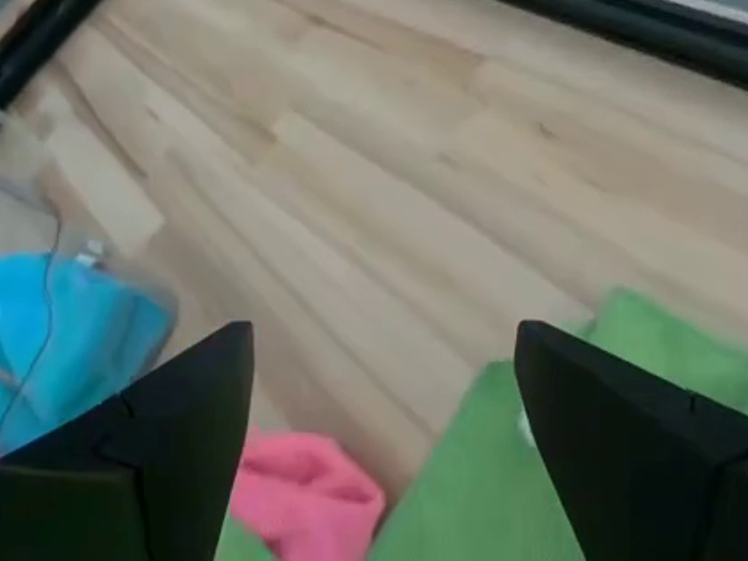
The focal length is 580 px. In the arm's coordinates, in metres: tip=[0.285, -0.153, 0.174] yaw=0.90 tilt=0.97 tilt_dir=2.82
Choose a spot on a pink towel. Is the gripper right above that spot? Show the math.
Pink towel: pixel (305, 501)
Going straight down, the gripper lands at: (548, 471)
Gap right in the image: about -0.101 m
Gap up in the image: about -0.010 m
Image right, in the arm's axes = (cos(yaw), sin(yaw)) = (cos(0.90), sin(0.90)) = (0.622, 0.783)
Image up, in the arm's axes = (-sin(yaw), cos(yaw)) = (-0.783, 0.622)
Move = gap right * image right + gap up * image up = -0.101 * (0.622, 0.783) + (-0.010) * (-0.783, 0.622) = (-0.055, -0.085) m
New position = tip + move = (0.285, -0.153) + (-0.055, -0.085) = (0.230, -0.238) m
Distance to move = sqrt((-0.055)^2 + (-0.085)^2) = 0.101 m
Lined up (within 0.02 m)? 0.101 >= 0.02, so no
